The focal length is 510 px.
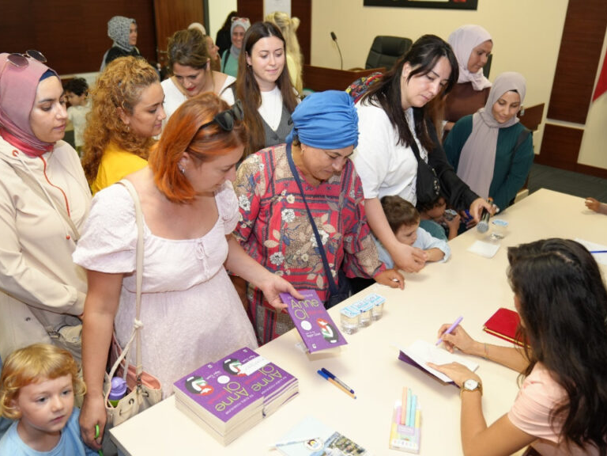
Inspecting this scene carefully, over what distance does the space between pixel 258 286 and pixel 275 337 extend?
39 cm

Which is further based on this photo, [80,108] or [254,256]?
[80,108]

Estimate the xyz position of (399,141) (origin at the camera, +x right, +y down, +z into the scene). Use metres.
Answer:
(0.41, -0.37, 2.18)

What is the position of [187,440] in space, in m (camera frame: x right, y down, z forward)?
(-0.30, 0.55, 1.31)

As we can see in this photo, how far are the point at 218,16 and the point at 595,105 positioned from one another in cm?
504

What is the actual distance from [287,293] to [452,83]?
1.29 m

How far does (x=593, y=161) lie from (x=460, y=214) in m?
3.86

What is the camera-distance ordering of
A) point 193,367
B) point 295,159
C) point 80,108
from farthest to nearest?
point 80,108, point 295,159, point 193,367

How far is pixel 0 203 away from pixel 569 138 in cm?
602

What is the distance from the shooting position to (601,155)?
5.75 meters

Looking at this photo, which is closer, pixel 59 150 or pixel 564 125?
pixel 59 150

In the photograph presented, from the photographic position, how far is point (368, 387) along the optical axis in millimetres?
1521

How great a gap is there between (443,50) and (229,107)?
1.18 meters

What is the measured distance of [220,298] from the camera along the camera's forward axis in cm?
156

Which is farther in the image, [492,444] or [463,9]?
[463,9]

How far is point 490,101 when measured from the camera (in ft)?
10.2

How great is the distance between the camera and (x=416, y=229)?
2.33 meters

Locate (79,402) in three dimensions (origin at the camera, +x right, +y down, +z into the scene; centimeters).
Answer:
(-78, 60, 174)

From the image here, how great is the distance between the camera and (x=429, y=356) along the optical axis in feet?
5.34

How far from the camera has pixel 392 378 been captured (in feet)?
5.14

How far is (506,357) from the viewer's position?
5.37ft

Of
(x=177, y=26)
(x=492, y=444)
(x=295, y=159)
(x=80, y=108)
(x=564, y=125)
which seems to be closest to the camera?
(x=492, y=444)

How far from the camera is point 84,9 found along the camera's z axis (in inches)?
261
